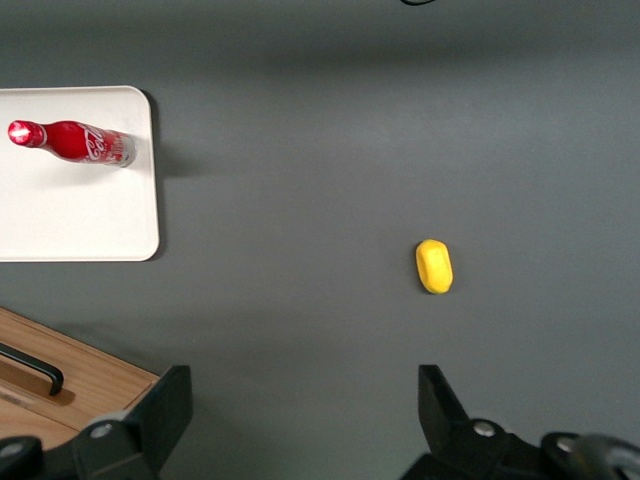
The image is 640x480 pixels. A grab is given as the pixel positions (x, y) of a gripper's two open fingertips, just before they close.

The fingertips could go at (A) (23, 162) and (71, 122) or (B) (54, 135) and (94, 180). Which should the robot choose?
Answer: A

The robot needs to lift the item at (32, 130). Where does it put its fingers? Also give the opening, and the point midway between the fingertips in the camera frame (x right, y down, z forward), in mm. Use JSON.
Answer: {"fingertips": [[19, 111], [61, 163]], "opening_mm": 74, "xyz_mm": [-330, -120, 443]}

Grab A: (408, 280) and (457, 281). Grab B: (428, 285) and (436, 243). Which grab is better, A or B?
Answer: A

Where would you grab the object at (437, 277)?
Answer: [[410, 268], [453, 261]]

